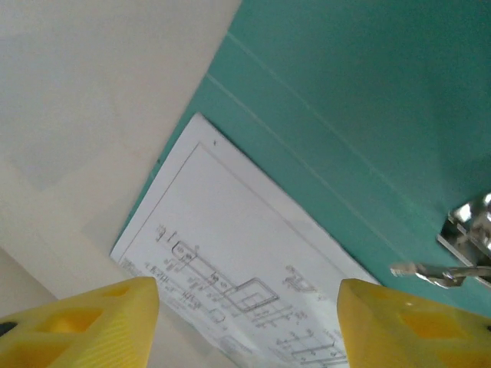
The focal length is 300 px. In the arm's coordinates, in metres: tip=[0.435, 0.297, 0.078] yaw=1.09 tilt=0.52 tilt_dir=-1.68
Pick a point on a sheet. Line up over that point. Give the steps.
Sheet: at (230, 261)
Where the gripper would land: (311, 186)
Offset right in the picture ≈ -0.046 m
Offset up in the picture ≈ -0.079 m
Picture right, in the arm's axes = (cos(yaw), sin(yaw)) = (cos(1.09), sin(1.09)) = (0.462, 0.887)
Picture up, in the arm's axes = (-sin(yaw), cos(yaw)) = (-0.887, 0.462)
Move = offset right × picture right + offset up × picture up = -0.046 × (0.462, 0.887) + (-0.079) × (-0.887, 0.462) = (0.049, -0.077) m
Target = tip + move = (0.435, 0.297) + (0.049, -0.077) = (0.484, 0.220) m
Length of the move = √(0.049² + (-0.077)²) = 0.091 m
Already lined up (within 0.02 m)? 0.091 ≥ 0.02, so no
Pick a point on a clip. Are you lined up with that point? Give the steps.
Clip: at (460, 245)
Where the gripper would land: (311, 186)
Offset right in the picture ≈ 0.062 m
Offset up in the picture ≈ -0.007 m
Picture right, in the arm's axes = (cos(yaw), sin(yaw)) = (cos(1.09), sin(1.09)) = (0.462, 0.887)
Picture up, in the arm's axes = (-sin(yaw), cos(yaw)) = (-0.887, 0.462)
Move = offset right × picture right + offset up × picture up = 0.062 × (0.462, 0.887) + (-0.007) × (-0.887, 0.462) = (0.035, 0.052) m
Target = tip + move = (0.435, 0.297) + (0.035, 0.052) = (0.470, 0.349) m
Length of the move = √(0.035² + 0.052²) = 0.063 m
Lined up (within 0.02 m)? 0.063 ≥ 0.02, so no
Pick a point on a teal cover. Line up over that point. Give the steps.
Teal cover: at (345, 100)
Where the gripper would land: (311, 186)
Offset right in the picture ≈ 0.007 m
Offset up in the picture ≈ 0.043 m
Picture right, in the arm's axes = (cos(yaw), sin(yaw)) = (cos(1.09), sin(1.09)) = (0.462, 0.887)
Picture up, in the arm's axes = (-sin(yaw), cos(yaw)) = (-0.887, 0.462)
Move = offset right × picture right + offset up × picture up = 0.007 × (0.462, 0.887) + 0.043 × (-0.887, 0.462) = (-0.035, 0.026) m
Target = tip + move = (0.435, 0.297) + (-0.035, 0.026) = (0.400, 0.323) m
Length of the move = √((-0.035)² + 0.026²) = 0.044 m
Already lined up (within 0.02 m)? 0.044 ≥ 0.02, so no
